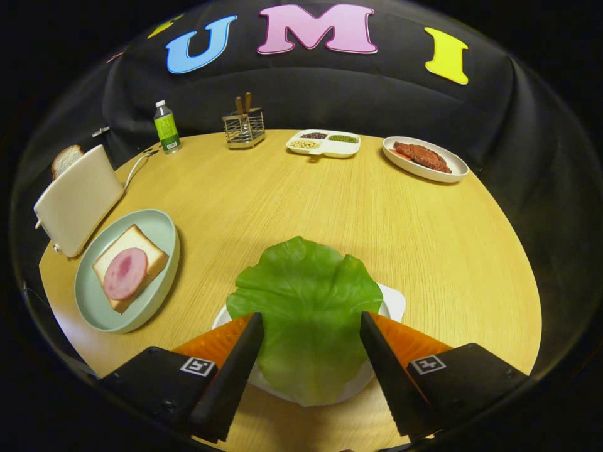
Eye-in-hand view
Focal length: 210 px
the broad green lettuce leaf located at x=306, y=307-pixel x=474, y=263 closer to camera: broad green lettuce leaf located at x=306, y=307
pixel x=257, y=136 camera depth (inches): 19
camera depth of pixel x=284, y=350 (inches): 5
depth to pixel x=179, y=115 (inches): 24
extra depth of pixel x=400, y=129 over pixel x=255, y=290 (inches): 15
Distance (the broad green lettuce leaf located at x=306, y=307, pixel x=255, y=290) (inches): 2
